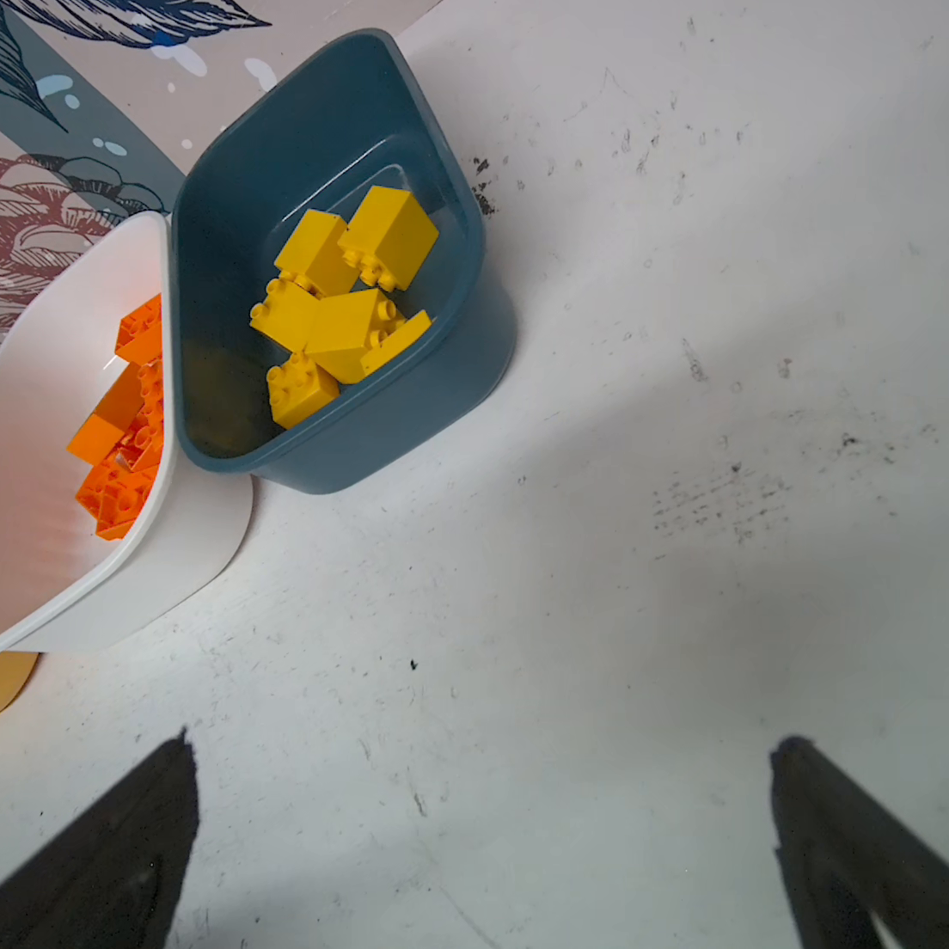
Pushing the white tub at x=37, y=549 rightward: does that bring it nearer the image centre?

Yes.

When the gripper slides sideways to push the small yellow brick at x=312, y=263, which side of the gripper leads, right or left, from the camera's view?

Left.

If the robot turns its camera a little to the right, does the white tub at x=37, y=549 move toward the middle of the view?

No.

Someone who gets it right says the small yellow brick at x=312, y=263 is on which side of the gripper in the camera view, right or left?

Left.

